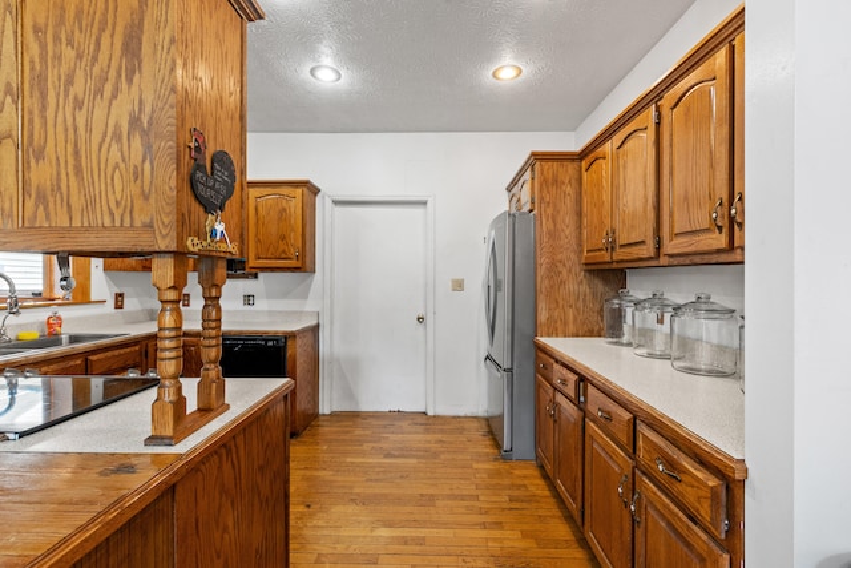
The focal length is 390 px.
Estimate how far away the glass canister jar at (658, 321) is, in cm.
216.8
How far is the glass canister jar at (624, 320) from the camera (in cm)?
248.6
